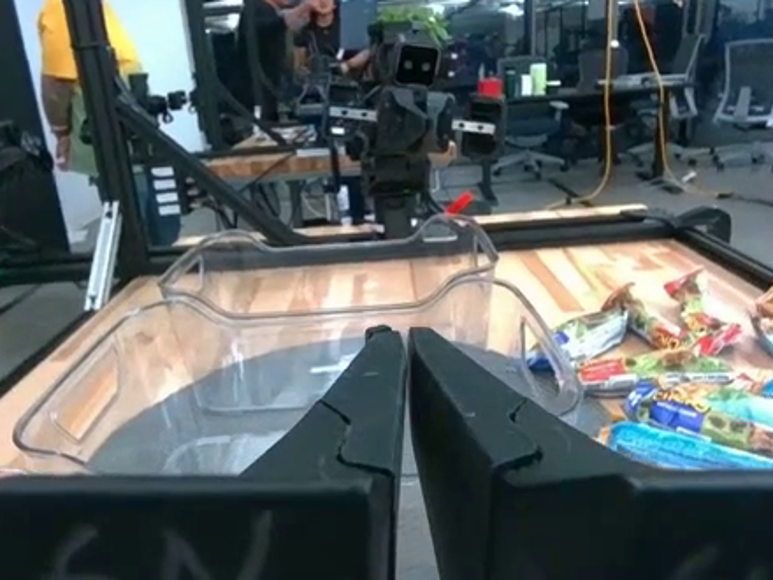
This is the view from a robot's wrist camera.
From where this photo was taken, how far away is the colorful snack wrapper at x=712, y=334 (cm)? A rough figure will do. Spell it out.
forty-seven centimetres
